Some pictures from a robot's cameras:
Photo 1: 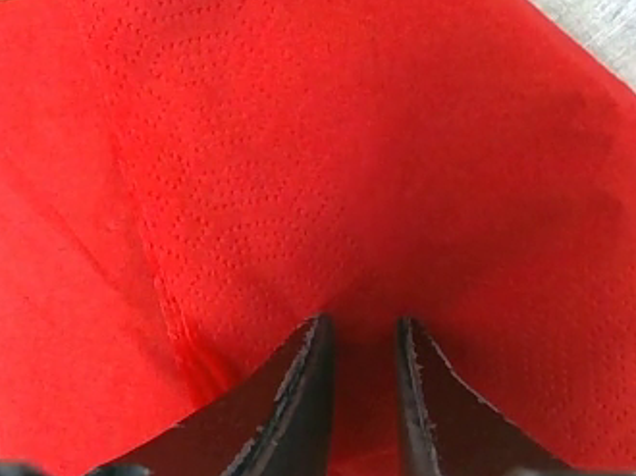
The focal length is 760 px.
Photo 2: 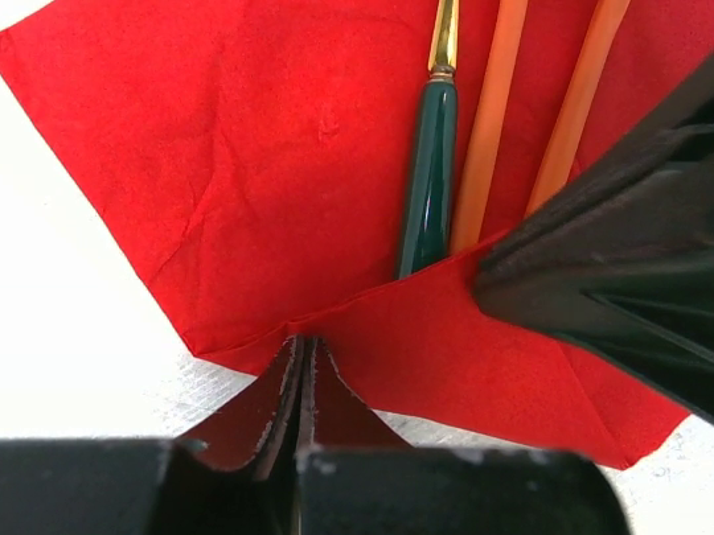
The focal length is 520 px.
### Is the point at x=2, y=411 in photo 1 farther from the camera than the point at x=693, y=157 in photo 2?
yes

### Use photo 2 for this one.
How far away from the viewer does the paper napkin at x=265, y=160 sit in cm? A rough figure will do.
15

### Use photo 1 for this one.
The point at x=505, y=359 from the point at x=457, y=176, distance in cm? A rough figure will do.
4

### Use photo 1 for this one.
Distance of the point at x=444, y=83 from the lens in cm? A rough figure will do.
14

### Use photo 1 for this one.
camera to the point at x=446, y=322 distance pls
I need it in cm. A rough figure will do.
15

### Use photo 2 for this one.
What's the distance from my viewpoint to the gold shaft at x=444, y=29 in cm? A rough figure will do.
15

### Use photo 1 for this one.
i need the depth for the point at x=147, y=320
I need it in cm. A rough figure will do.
15

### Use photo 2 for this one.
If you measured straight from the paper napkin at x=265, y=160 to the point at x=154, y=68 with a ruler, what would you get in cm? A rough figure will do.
4

